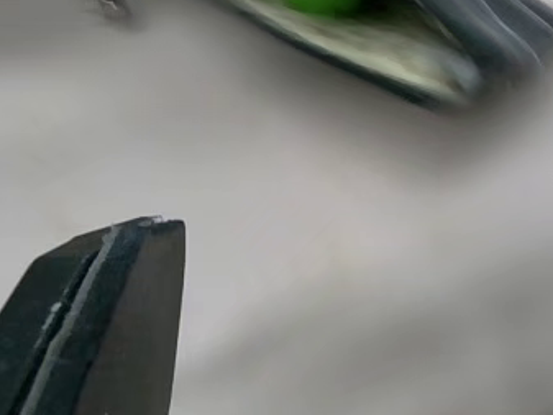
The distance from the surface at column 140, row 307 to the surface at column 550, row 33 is 16.3 centimetres.
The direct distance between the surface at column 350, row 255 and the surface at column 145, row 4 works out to 11.3 centimetres.
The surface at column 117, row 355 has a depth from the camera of 7.0 centimetres.
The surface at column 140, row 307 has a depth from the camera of 7.8 centimetres.
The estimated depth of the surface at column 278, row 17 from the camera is 20.2 centimetres.
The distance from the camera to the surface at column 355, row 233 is 17.4 centimetres.
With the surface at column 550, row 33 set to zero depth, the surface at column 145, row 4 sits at 2.9 centimetres.
